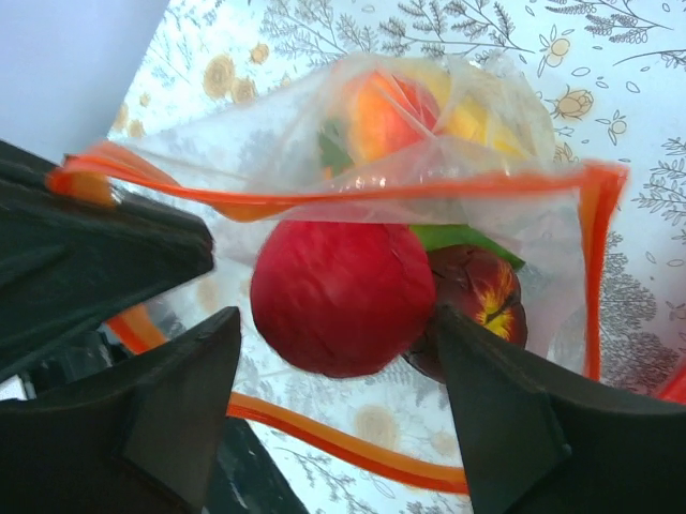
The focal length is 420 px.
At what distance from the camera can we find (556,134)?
0.882 feet

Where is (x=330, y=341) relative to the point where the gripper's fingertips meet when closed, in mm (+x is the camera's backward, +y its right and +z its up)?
(17, -3, -6)

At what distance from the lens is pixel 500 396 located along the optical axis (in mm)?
91

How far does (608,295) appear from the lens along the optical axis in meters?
0.257

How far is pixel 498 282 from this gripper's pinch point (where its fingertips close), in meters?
0.080

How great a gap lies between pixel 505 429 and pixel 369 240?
0.225ft

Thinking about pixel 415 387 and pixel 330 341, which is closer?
pixel 330 341

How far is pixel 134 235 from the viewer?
107 millimetres

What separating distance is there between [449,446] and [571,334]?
12.1cm

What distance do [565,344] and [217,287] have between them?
0.317 metres

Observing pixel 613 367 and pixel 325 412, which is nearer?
pixel 613 367

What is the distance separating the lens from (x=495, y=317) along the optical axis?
18.3 centimetres

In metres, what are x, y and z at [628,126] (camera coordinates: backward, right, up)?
(-0.249, 0.171, 0.081)

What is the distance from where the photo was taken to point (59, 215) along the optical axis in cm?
9.7

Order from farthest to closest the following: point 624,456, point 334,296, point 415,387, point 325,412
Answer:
1. point 325,412
2. point 415,387
3. point 334,296
4. point 624,456

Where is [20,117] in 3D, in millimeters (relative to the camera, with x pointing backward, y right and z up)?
(-480, -372, 167)

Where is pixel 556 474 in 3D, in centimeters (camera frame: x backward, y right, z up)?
(-6.7, 3.4, -3.4)

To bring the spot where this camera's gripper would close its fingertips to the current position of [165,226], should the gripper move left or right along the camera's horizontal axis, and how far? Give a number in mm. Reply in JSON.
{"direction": "left", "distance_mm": 47}

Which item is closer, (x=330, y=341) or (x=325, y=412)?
(x=330, y=341)

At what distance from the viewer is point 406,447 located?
330mm

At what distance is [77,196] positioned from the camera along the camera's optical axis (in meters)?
0.103

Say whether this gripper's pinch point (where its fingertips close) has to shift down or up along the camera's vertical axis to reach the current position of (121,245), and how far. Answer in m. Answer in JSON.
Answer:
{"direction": "up", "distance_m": 0.023}

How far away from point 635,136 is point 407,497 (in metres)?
0.301

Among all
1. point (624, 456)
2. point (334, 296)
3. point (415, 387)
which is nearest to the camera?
point (624, 456)

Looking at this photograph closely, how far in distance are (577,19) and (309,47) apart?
206 mm

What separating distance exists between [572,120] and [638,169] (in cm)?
4.9

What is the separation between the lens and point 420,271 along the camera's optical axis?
5.59 inches
